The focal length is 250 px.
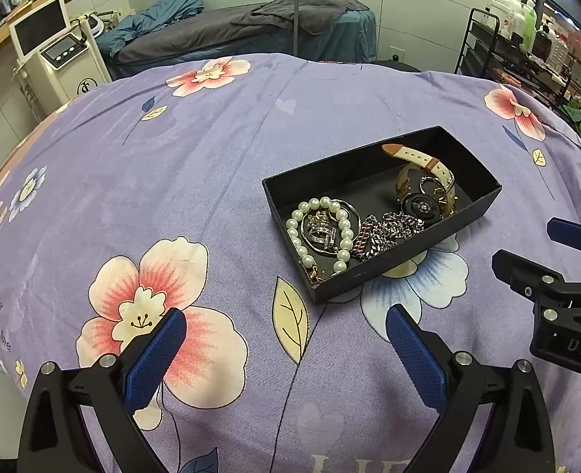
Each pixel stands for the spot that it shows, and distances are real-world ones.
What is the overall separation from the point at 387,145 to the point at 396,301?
0.12 meters

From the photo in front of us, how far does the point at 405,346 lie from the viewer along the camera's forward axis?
89mm

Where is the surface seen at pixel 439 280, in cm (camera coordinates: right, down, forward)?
(11.8, 3.4, 17.0)

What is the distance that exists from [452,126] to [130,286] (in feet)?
1.37

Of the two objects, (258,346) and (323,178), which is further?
(323,178)

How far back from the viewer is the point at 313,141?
264 mm

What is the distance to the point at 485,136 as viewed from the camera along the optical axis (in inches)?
9.78

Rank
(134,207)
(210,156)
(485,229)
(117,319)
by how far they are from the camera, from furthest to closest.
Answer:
1. (210,156)
2. (134,207)
3. (485,229)
4. (117,319)

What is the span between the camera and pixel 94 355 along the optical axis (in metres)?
0.14

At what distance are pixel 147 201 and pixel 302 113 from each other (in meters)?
0.22

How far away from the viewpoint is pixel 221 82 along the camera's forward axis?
367mm

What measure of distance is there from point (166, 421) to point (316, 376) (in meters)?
0.11

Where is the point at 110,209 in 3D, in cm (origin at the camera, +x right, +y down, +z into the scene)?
(-20.2, -3.0, 22.7)

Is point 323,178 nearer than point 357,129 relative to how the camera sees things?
Yes

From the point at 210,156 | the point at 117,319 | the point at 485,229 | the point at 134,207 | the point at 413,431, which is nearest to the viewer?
the point at 413,431

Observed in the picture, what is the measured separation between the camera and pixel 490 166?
0.22 meters

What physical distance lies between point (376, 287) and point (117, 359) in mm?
167

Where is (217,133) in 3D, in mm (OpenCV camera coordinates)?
(-91, -129, 283)

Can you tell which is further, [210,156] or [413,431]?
[210,156]

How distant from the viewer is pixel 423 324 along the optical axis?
154 millimetres

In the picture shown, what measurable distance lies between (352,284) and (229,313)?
0.292ft

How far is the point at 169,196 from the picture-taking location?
23.2cm

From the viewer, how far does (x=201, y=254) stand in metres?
0.20
